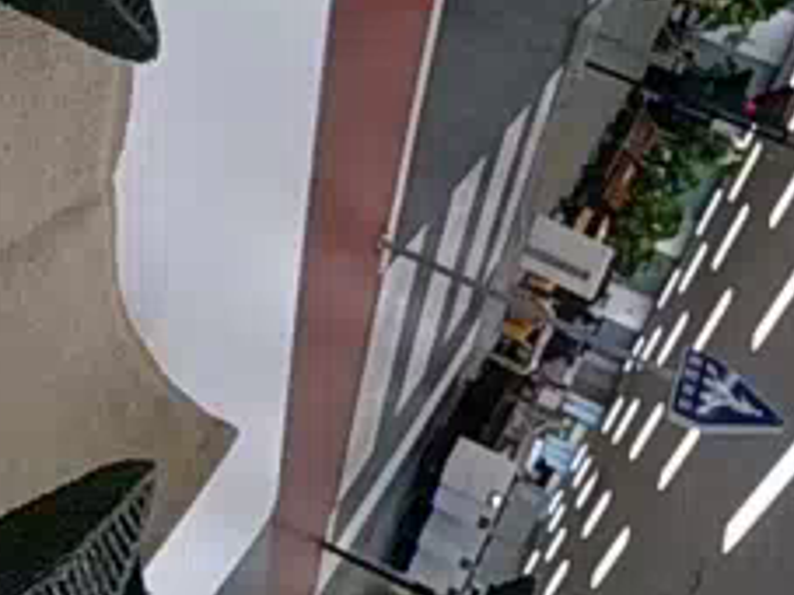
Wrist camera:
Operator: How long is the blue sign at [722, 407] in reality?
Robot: 0.45 m
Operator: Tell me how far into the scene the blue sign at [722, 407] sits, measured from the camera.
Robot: 3.27 m
